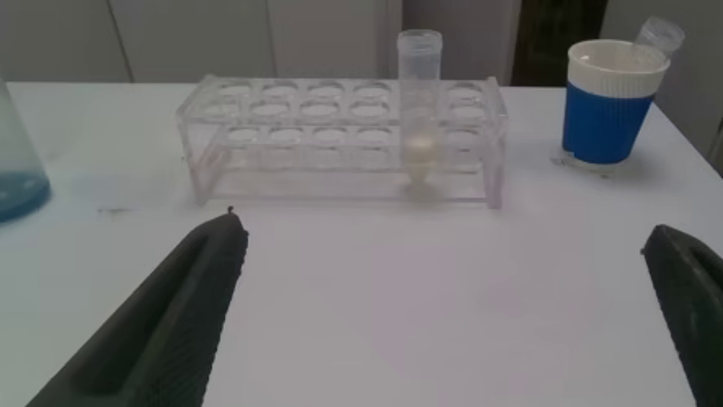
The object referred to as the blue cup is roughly 10.4 cm long.
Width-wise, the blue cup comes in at 6.3 cm.
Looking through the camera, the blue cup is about 43.6 cm away.
